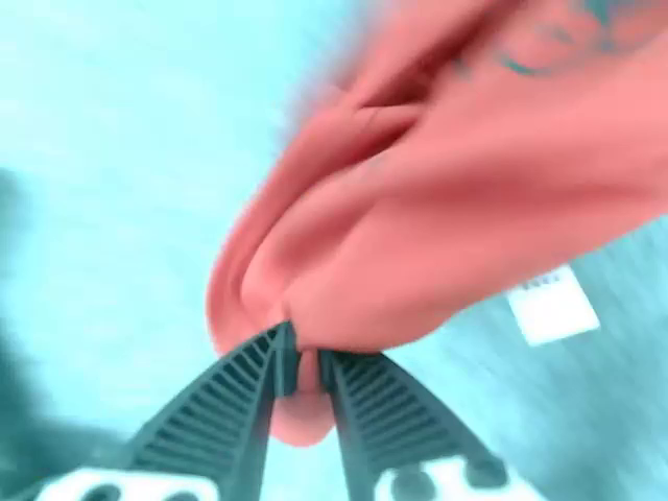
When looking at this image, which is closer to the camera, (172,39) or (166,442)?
(166,442)

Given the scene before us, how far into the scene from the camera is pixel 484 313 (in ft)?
0.767

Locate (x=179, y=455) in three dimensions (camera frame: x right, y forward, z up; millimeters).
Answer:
(-25, 82, -36)

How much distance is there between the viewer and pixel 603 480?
0.235 metres

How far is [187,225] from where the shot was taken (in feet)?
0.783

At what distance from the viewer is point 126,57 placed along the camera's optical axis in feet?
0.757

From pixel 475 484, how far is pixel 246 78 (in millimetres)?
198

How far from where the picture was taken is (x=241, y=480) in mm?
82

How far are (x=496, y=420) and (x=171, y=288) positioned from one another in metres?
0.178

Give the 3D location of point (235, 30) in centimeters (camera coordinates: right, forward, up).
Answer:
(-4.2, 22.2, 10.0)

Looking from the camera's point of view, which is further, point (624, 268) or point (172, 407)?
point (624, 268)

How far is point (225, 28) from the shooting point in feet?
0.730

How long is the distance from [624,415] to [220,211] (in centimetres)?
22.3

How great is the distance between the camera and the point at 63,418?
27.0 cm

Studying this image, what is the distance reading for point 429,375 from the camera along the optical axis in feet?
0.784

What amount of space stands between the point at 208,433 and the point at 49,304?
0.217 meters

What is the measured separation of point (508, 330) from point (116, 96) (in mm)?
224

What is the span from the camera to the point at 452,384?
0.240 metres

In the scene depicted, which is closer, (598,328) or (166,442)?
(166,442)

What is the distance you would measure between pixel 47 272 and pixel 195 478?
8.79 inches

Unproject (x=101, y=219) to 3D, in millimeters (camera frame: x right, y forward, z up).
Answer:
(-116, 247, 14)
